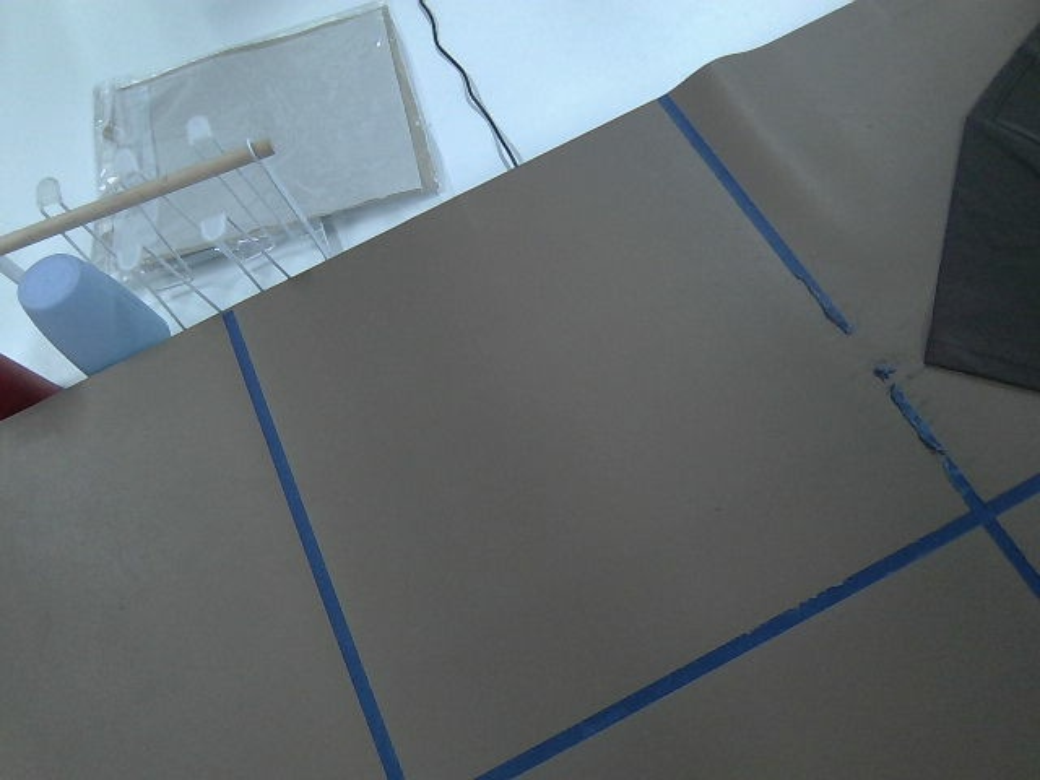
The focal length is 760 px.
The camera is 50.4 centimetres above the table.
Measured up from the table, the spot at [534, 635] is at 0.0 centimetres.
